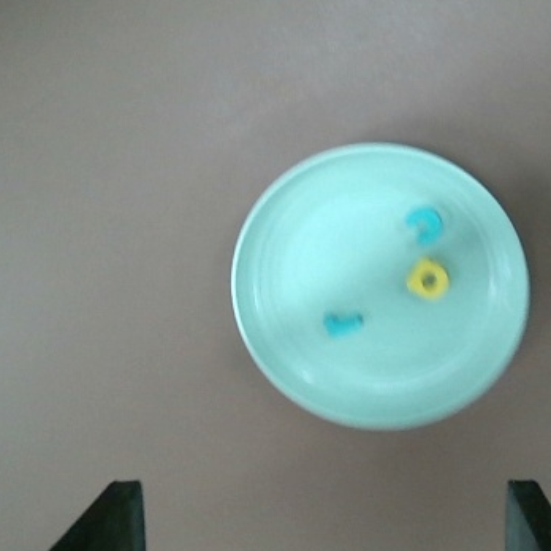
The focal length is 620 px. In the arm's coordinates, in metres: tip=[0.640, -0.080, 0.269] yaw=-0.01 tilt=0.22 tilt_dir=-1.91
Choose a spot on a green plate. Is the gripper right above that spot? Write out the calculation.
Green plate: at (304, 231)
Spot straight below the gripper: (377, 238)
Gap right in the picture ≈ -0.049 m
Gap up in the picture ≈ 0.006 m
Picture right, in the arm's axes = (cos(yaw), sin(yaw)) = (cos(-0.01), sin(-0.01)) = (1.000, -0.010)
Picture up, in the arm's axes = (-sin(yaw), cos(yaw)) = (0.010, 1.000)
Move = gap right × picture right + gap up × picture up = -0.049 × (1.000, -0.010) + 0.006 × (0.010, 1.000) = (-0.049, 0.006) m
Target = tip + move = (0.640, -0.080) + (-0.049, 0.006) = (0.591, -0.074) m
Length of the move = √((-0.049)² + 0.006²) = 0.049 m
Lined up (within 0.02 m)? 0.049 ≥ 0.02, so no
